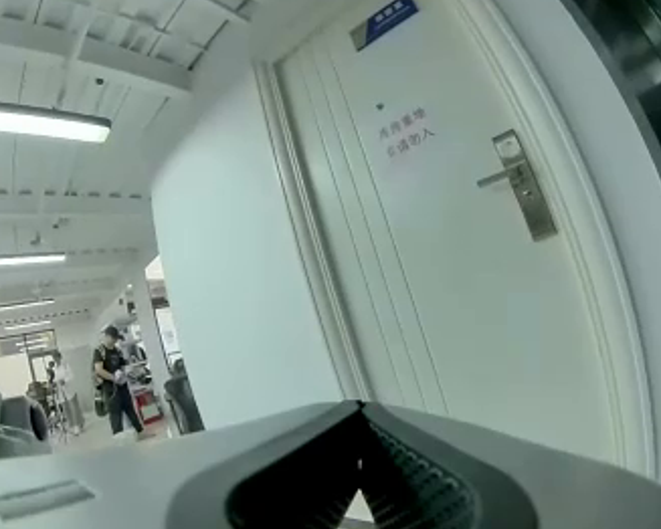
Depth estimate for the spot at pixel (140, 368), please.
A) 504.6 centimetres B) 1025.6 centimetres C) 2084.5 centimetres D) 248.3 centimetres
A
What's the depth of the spot at pixel (401, 128) in this frame?
A) 55.3 centimetres B) 100.6 centimetres C) 30.5 centimetres
B
Give the depth of the spot at pixel (265, 249) relative to the camera.
A) 89.6 centimetres B) 54.7 centimetres C) 33.4 centimetres D) 146.7 centimetres
D
How much extra distance from the camera does the spot at pixel (215, 204) have compared with the spot at pixel (560, 447)?
A) 98.5 centimetres B) 450.0 centimetres C) 210.6 centimetres
A
Which is farther out, the spot at pixel (546, 313) or the spot at pixel (433, 186)?
A) the spot at pixel (433, 186) B) the spot at pixel (546, 313)
A
